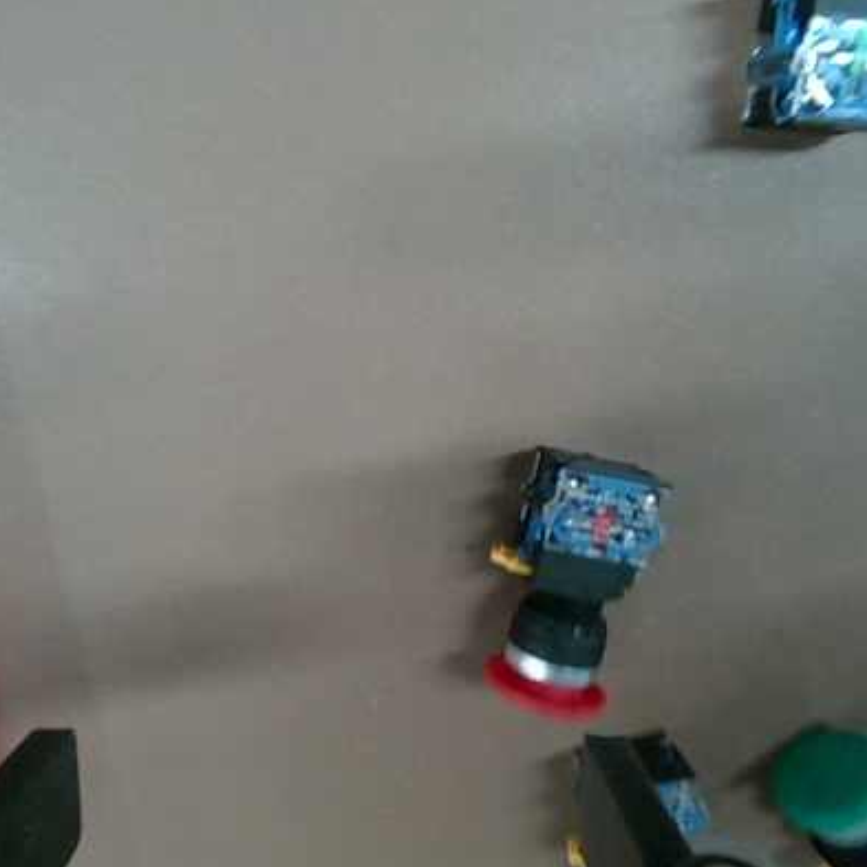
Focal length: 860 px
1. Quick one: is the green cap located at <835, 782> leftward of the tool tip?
Nope
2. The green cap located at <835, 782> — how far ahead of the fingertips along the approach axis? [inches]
4.4 inches
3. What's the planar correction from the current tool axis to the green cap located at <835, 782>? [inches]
6.3 inches right and 2.1 inches down
